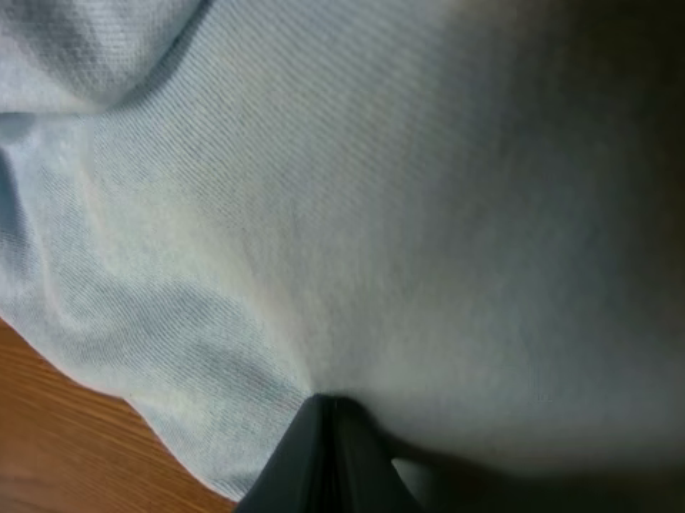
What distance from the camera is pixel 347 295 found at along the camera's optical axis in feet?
0.285

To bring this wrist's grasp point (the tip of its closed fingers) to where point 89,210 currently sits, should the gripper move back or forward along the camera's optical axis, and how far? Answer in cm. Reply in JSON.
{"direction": "forward", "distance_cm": 2.7}

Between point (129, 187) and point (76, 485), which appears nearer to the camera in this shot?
point (129, 187)

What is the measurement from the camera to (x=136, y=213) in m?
0.111

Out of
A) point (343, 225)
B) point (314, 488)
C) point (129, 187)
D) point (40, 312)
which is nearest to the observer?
point (314, 488)

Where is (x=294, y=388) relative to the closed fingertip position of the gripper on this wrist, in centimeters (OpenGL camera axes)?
(-0.8, 0.6, -0.5)

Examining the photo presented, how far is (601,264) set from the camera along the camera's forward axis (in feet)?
0.215

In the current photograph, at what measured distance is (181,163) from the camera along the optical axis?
9.8cm

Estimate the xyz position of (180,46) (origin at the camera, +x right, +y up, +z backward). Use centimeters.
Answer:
(-3.3, 4.2, -9.2)

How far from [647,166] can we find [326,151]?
48 millimetres

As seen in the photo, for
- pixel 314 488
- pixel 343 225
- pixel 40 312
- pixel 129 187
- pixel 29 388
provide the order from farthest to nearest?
pixel 29 388, pixel 40 312, pixel 129 187, pixel 343 225, pixel 314 488

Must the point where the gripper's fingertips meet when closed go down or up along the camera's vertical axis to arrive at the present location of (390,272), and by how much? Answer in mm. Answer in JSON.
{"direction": "up", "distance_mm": 32}

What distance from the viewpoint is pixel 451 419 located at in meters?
0.083

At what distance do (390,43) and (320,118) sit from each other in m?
0.017

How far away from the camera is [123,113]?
0.105 m

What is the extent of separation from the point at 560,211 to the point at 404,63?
32 mm

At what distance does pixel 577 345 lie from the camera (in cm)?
7.0

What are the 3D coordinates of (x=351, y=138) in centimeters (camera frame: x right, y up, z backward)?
(0.2, 2.0, -7.8)

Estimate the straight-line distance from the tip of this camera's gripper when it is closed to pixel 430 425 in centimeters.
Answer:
2.1

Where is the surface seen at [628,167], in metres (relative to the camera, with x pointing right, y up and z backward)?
(0.037, 0.012, -0.061)

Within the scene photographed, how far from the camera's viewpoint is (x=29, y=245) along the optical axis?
0.469 ft

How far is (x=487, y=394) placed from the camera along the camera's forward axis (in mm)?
79

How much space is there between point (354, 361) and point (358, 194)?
32 millimetres

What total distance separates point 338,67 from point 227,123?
2.6 centimetres

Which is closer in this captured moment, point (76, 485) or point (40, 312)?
point (40, 312)

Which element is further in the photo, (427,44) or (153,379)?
(153,379)

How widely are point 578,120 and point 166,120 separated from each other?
78mm
